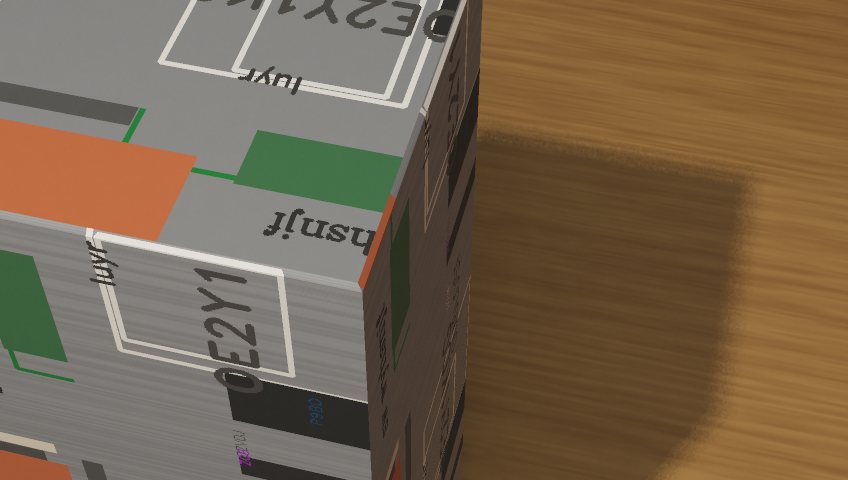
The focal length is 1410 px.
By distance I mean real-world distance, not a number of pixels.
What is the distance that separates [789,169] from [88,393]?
0.28m

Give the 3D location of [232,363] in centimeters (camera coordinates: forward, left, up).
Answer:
(19.8, 2.7, -1.7)

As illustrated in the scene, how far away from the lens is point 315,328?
187mm

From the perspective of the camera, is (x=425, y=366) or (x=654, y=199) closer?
(x=425, y=366)

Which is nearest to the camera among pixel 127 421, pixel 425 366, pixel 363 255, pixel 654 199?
pixel 363 255

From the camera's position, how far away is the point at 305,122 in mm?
196

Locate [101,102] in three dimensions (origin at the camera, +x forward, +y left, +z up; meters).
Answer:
(0.199, 0.045, 0.019)

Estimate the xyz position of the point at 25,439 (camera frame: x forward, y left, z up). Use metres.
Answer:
(0.233, 0.066, -0.033)

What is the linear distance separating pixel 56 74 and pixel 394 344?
2.48 inches

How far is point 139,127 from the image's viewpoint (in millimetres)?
195

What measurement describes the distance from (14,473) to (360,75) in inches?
3.86

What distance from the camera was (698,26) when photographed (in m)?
0.48

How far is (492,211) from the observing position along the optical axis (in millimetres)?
430

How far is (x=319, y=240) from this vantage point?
182 mm

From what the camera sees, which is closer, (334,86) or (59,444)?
(334,86)

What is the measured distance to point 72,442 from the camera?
0.752ft

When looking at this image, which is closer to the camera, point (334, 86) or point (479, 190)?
point (334, 86)

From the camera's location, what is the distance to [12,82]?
20.1 centimetres

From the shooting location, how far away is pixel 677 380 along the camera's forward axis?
390 mm

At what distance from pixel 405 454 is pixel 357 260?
73 millimetres

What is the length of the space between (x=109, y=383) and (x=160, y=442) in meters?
0.02

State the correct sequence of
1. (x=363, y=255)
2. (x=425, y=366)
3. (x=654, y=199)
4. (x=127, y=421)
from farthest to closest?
(x=654, y=199)
(x=425, y=366)
(x=127, y=421)
(x=363, y=255)
